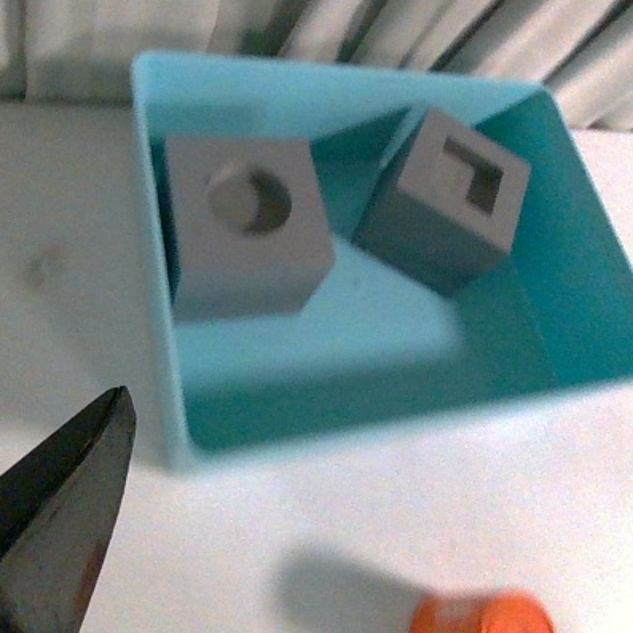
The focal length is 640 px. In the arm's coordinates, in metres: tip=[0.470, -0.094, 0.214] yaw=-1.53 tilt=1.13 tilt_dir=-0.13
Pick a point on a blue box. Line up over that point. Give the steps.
Blue box: at (488, 330)
Where the gripper would land: (134, 583)
Offset right in the picture ≈ 0.232 m
Offset up in the picture ≈ 0.184 m
Picture right, in the arm's axes = (cos(yaw), sin(yaw)) = (cos(-1.53), sin(-1.53)) = (0.041, -0.999)
Picture up, in the arm's axes = (-sin(yaw), cos(yaw)) = (0.999, 0.041)
Move = offset right · picture right + offset up · picture up = 0.232 · (0.041, -0.999) + 0.184 · (0.999, 0.041) = (0.193, -0.224) m
Goal = tip + move = (0.470, -0.094) + (0.193, -0.224) = (0.663, -0.318) m
Distance to move = √(0.193² + (-0.224)²) = 0.296 m
Already lined up (within 0.02 m)? 0.296 ≥ 0.02, so no
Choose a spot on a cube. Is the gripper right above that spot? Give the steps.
Cube: at (445, 203)
Where the gripper would land: (134, 583)
Offset right in the picture ≈ 0.148 m
Offset up in the picture ≈ 0.221 m
Picture right, in the arm's axes = (cos(yaw), sin(yaw)) = (cos(-1.53), sin(-1.53)) = (0.041, -0.999)
Picture up, in the arm's axes = (-sin(yaw), cos(yaw)) = (0.999, 0.041)
Move = offset right · picture right + offset up · picture up = 0.148 · (0.041, -0.999) + 0.221 · (0.999, 0.041) = (0.227, -0.139) m
Goal = tip + move = (0.470, -0.094) + (0.227, -0.139) = (0.697, -0.233) m
Distance to move = √(0.227² + (-0.139)²) = 0.266 m
Lined up (within 0.02 m)? 0.266 ≥ 0.02, so no
